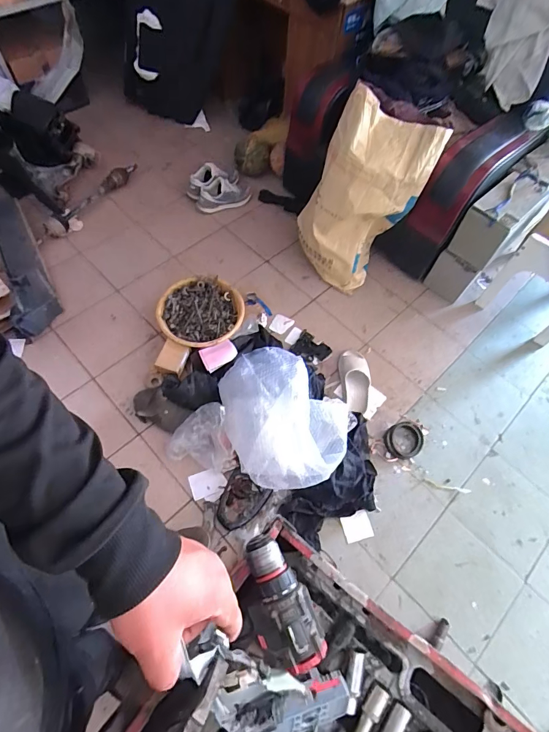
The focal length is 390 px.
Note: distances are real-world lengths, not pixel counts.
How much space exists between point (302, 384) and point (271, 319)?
47.6 cm

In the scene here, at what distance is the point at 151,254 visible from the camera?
1.78 metres

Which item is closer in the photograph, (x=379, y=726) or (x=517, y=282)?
(x=379, y=726)

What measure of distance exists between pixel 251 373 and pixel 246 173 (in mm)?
1215

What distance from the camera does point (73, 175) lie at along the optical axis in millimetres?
1847

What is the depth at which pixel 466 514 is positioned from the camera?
4.272 feet

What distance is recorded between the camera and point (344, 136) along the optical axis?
1.35m

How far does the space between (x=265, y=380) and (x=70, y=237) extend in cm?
118.4

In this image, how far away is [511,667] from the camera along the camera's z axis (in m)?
1.11

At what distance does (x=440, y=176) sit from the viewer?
1458 millimetres

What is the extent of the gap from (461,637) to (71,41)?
2.64 meters

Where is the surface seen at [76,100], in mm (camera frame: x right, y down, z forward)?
(-1152, -1549, 2268)

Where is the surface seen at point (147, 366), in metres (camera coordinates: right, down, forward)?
(-0.484, 0.004, 1.482)

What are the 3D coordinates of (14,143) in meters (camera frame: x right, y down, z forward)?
(-1.147, -0.982, 1.716)

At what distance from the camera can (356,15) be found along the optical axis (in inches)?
64.95

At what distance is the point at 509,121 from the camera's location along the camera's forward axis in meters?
1.53

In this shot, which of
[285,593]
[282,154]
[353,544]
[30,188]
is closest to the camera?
[285,593]

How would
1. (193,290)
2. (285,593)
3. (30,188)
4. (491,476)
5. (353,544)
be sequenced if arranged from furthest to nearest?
(30,188) → (193,290) → (491,476) → (353,544) → (285,593)

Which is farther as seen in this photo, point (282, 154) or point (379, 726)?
point (282, 154)

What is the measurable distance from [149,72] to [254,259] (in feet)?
3.84

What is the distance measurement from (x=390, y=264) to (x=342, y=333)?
44.3 centimetres

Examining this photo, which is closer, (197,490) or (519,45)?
(197,490)

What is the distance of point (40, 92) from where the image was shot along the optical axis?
6.521 feet
